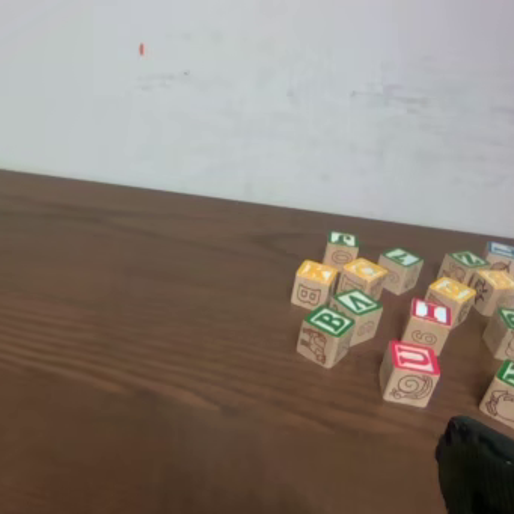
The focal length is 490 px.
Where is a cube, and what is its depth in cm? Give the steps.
Pixel: (409, 374)
Endpoints: (404, 402), (415, 346)
Apparent span = √((415 − 404)² + (402 − 346)²) = 57 px
Physical span ≈ 3.9 cm
Depth = focal length × physical span / apparent span = 490 × 3.9 / 57 = 33.5 cm
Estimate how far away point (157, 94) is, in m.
0.580
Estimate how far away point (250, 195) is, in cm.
62.0
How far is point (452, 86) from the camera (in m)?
0.515
